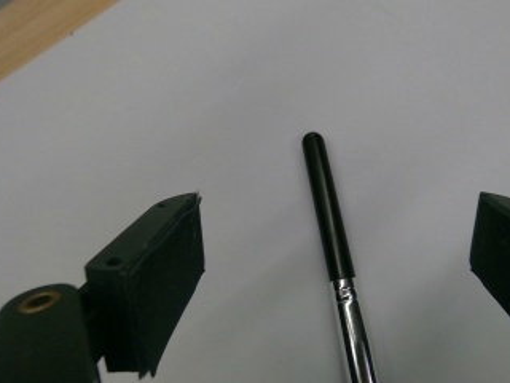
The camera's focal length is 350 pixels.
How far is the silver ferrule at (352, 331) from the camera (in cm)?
15.4
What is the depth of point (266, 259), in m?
0.169
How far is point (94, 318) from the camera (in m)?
0.063
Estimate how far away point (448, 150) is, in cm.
17.2
